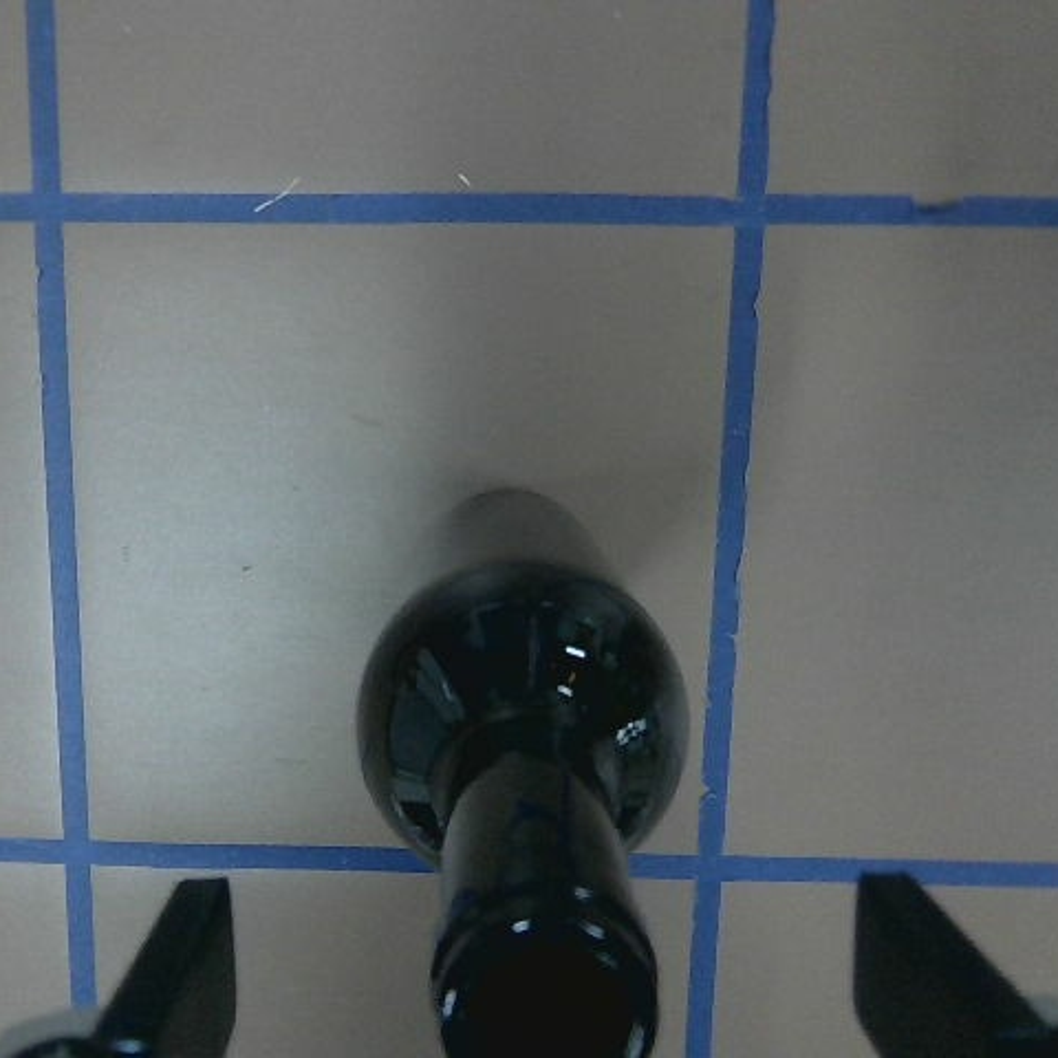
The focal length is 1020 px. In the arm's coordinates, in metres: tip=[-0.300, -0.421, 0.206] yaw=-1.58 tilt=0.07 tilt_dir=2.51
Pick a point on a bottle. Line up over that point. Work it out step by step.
Bottle: pixel (523, 704)
Spot straight below the gripper: (514, 597)
Error right in the image ≈ -0.001 m
Error up in the image ≈ 0.019 m (as if seen from straight overhead; perspective puts the point's pixel below the landing spot)
Image right, in the arm's axes = (cos(yaw), sin(yaw)) = (cos(-1.58), sin(-1.58)) = (-0.009, -1.000)
Image up, in the arm's axes = (-sin(yaw), cos(yaw)) = (1.000, -0.009)
Move = error right × image right + error up × image up = -0.001 × (-0.009, -1.000) + 0.019 × (1.000, -0.009) = (0.019, 0.001) m
Goal = tip + move = (-0.300, -0.421) + (0.019, 0.001) = (-0.281, -0.420) m
Length of the move = √(0.019² + 0.001²) = 0.019 m
Lined up before moving (within 0.02 m)? 0.019 < 0.02, so yes
